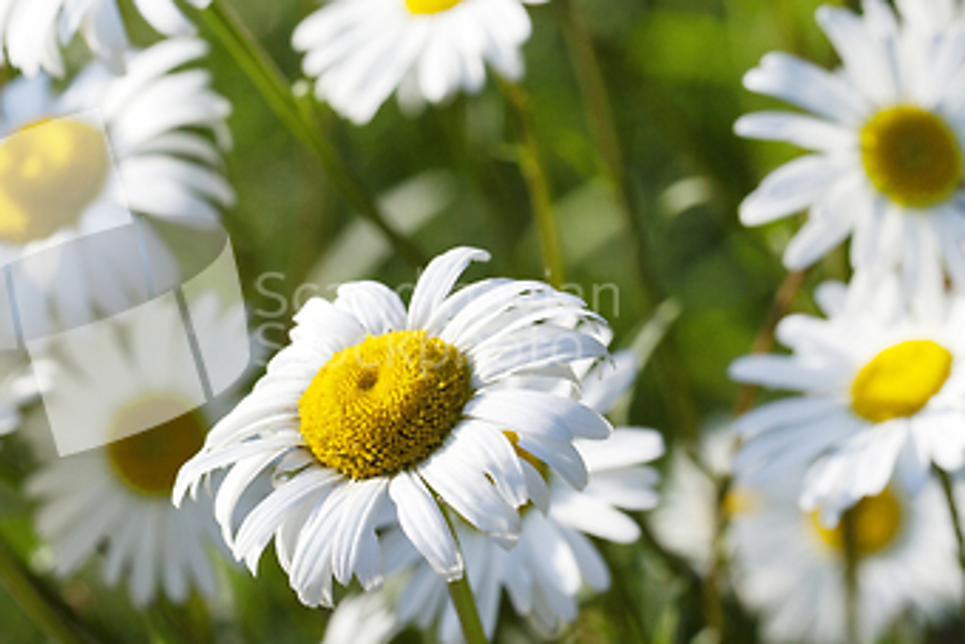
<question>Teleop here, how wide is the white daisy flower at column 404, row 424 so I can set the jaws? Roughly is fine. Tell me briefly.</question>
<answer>4 centimeters wide.</answer>
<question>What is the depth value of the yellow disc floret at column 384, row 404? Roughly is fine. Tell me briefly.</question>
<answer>That's 17 centimeters.</answer>
